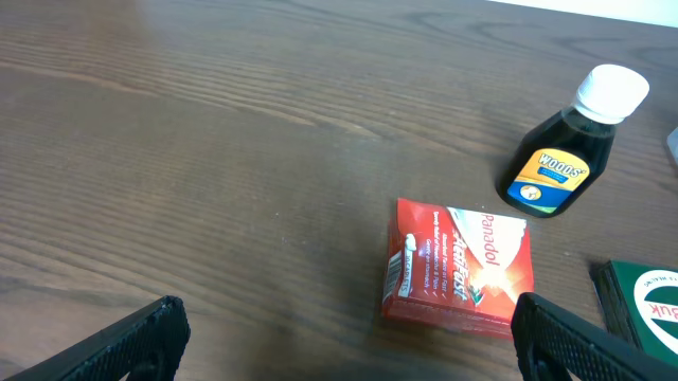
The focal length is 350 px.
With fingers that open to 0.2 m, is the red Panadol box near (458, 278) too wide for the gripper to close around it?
no

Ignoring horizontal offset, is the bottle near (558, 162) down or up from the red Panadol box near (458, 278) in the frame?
up

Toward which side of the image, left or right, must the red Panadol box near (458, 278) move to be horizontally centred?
left

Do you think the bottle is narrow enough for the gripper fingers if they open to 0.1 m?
yes

